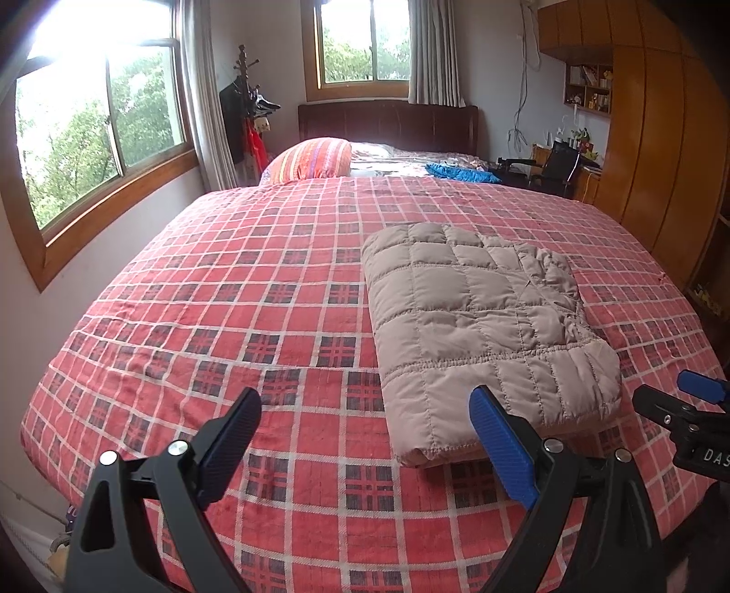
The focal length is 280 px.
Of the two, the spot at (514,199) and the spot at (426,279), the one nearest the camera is the spot at (426,279).
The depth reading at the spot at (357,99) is 2.136 metres.
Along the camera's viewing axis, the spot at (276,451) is 0.240 metres out.
